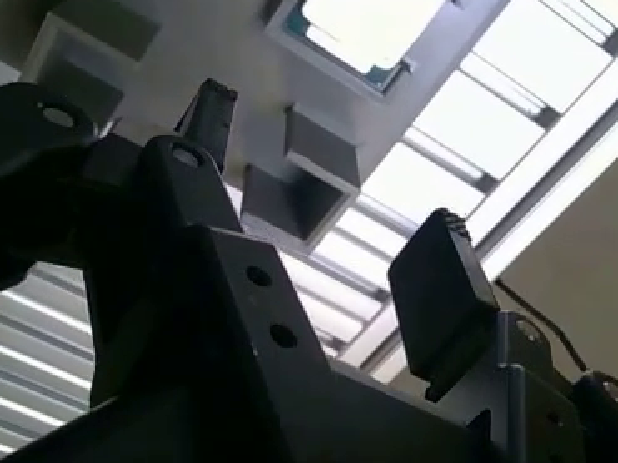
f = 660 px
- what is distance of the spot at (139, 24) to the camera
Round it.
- 0.25 m
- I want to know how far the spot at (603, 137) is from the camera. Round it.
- 0.29 m
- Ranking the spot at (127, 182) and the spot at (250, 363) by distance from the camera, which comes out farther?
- The spot at (127, 182)
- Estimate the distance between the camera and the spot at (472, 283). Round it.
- 0.13 m
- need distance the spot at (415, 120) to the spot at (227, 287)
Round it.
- 0.22 m
